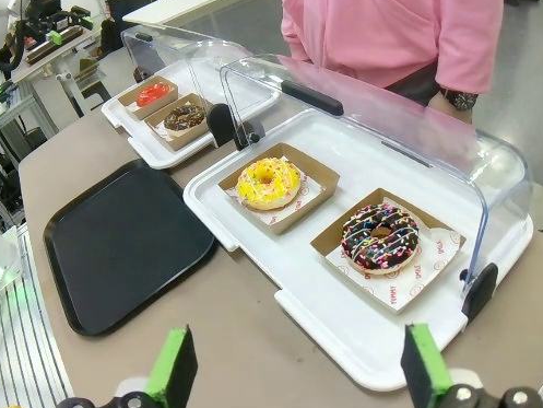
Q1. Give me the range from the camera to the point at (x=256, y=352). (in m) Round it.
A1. Looking through the camera, the point at (x=256, y=352) is about 0.42 m away.

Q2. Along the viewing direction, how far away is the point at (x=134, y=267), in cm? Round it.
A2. The point at (x=134, y=267) appears at a camera distance of 56 cm.

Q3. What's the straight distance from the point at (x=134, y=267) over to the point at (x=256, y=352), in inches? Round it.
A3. The estimated distance from the point at (x=256, y=352) to the point at (x=134, y=267) is 10 in.

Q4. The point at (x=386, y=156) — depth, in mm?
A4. The z-distance from the camera to the point at (x=386, y=156) is 589 mm.

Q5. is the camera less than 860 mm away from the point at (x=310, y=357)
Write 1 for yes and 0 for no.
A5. 1

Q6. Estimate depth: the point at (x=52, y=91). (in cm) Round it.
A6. From where the picture was taken, the point at (x=52, y=91) is about 326 cm away.

